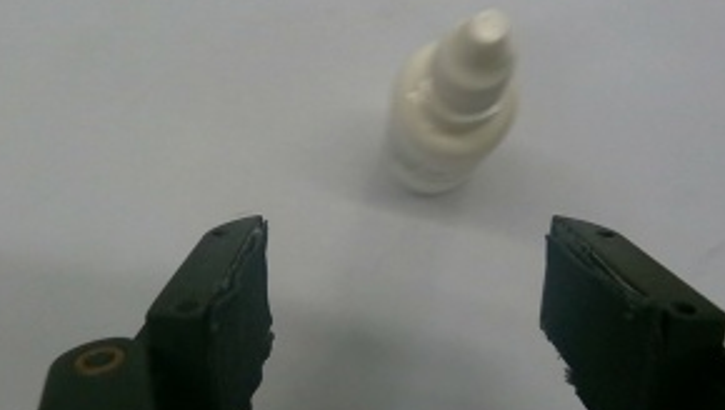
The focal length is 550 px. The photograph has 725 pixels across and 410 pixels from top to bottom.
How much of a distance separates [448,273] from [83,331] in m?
0.118

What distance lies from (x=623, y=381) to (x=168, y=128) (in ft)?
0.509

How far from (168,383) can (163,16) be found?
0.154m

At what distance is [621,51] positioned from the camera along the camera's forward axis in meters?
0.185

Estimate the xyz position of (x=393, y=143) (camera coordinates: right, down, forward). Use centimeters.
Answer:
(0.9, -1.7, 15.4)

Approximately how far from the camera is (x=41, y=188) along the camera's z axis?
0.584ft

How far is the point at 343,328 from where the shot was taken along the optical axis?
0.170 m

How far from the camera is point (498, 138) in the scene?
0.442ft

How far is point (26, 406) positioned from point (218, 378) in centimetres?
13.7

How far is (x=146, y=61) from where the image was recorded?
0.607 feet

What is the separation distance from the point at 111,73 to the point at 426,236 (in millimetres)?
119

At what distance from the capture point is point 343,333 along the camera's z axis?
0.170 metres

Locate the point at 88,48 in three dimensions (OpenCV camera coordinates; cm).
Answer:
(-9.3, -5.3, 18.6)

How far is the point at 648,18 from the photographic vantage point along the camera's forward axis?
0.613ft

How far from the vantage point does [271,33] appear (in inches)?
7.35

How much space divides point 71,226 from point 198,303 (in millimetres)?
130

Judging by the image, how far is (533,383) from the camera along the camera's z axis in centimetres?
16.8

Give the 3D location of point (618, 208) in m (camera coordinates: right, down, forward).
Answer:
(0.083, 0.001, 0.177)
